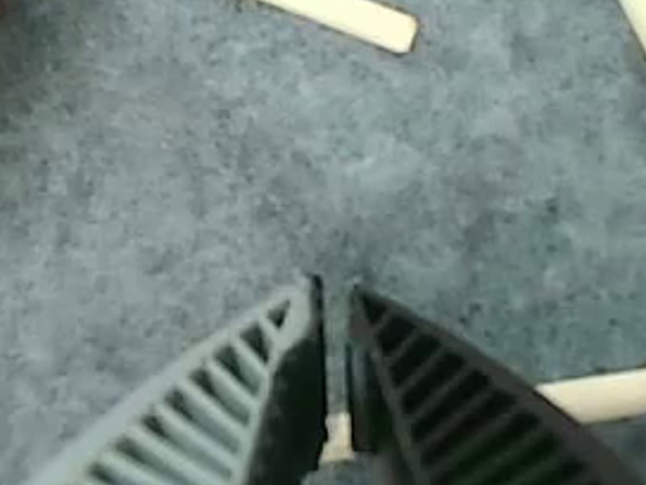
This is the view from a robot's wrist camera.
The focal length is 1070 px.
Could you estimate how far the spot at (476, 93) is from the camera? It's 15.4 centimetres away.
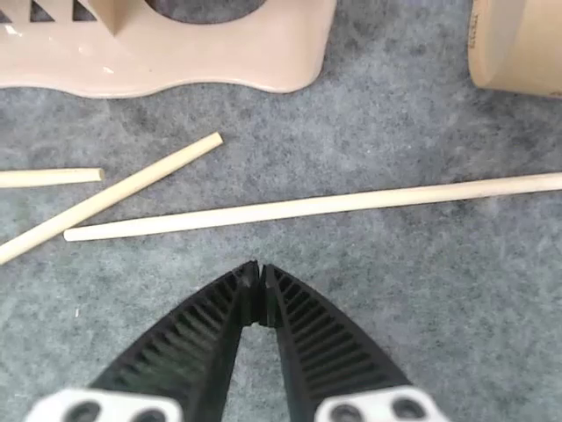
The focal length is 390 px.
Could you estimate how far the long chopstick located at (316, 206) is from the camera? It's 13.7 centimetres away.
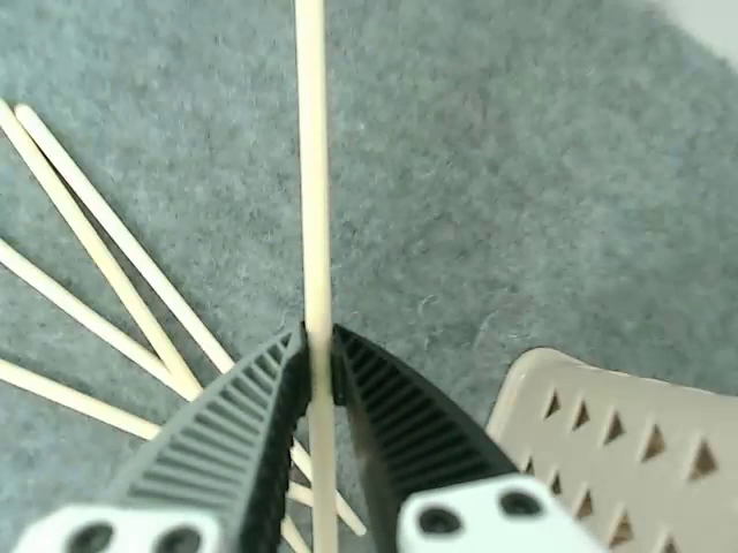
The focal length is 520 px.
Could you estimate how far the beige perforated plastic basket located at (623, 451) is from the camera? It's 16.2 centimetres away.
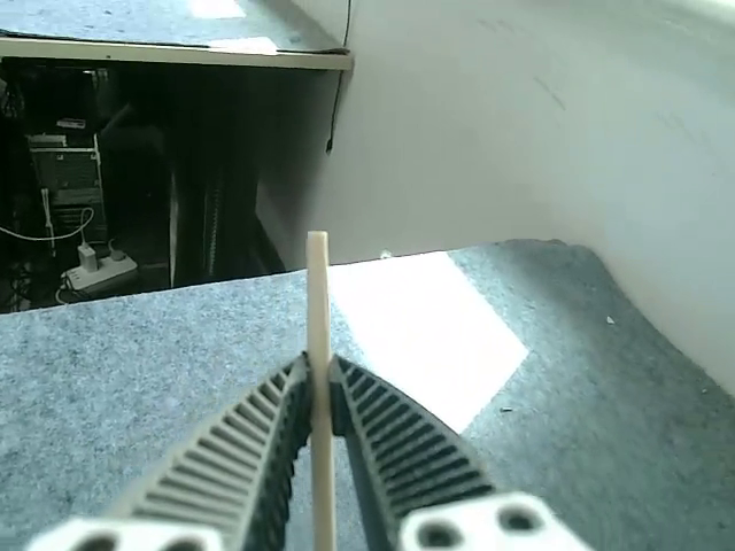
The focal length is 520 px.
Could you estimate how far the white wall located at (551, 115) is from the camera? It's 60.0 centimetres away.
